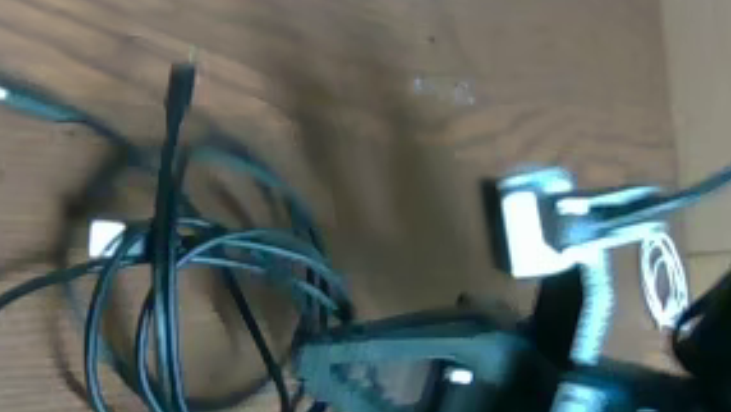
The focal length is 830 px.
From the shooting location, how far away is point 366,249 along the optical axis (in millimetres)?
486

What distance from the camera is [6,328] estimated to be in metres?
0.296

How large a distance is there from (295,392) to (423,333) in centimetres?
11.9

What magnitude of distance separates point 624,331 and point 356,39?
1.381 ft

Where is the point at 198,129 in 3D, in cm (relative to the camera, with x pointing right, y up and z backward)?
(-8.1, 3.6, -39.4)

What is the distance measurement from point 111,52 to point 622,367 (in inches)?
9.79

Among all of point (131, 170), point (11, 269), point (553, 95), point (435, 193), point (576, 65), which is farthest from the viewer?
point (576, 65)

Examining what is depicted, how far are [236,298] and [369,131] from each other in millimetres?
157

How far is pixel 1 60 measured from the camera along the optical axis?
0.314m

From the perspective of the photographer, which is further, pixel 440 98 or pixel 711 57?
pixel 711 57

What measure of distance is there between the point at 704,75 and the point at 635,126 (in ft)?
0.452

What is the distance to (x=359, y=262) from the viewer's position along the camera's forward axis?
0.480m

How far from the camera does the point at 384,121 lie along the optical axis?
1.711ft

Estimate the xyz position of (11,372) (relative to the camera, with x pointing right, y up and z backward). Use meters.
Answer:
(-0.133, -0.062, -0.294)

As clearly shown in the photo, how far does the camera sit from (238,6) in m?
0.431

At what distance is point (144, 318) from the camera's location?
33.8 centimetres

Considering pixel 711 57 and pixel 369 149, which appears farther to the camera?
pixel 711 57

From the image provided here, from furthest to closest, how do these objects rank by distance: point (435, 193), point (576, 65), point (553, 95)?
point (576, 65), point (553, 95), point (435, 193)

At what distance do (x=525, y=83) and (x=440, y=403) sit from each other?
0.420 m

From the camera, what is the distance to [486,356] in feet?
1.036

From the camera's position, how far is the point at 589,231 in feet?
1.051

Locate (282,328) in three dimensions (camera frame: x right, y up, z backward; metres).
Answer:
(-0.043, -0.063, -0.418)

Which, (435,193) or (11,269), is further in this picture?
(435,193)
